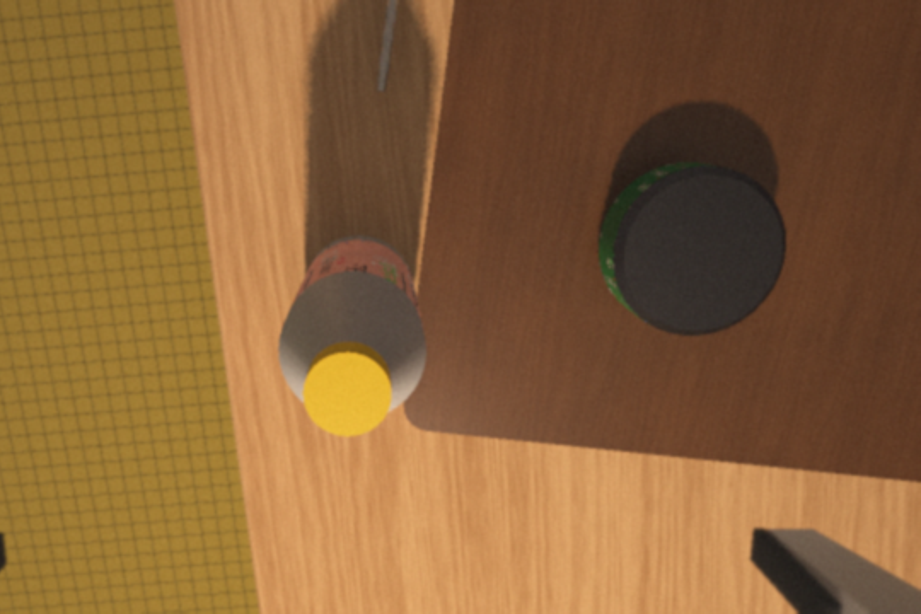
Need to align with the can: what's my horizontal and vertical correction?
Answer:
Right: 154 millimetres / up: 6 millimetres
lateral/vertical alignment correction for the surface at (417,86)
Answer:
Right: 21 millimetres / up: 84 millimetres
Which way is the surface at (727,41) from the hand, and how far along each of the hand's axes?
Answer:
Right: 176 millimetres / up: 105 millimetres / forward: 306 millimetres
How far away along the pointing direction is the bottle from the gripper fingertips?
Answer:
About 169 millimetres
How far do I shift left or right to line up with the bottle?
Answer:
Left: 8 millimetres
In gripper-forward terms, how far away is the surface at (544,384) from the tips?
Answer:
About 312 millimetres
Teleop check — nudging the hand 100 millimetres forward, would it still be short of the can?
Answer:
Yes
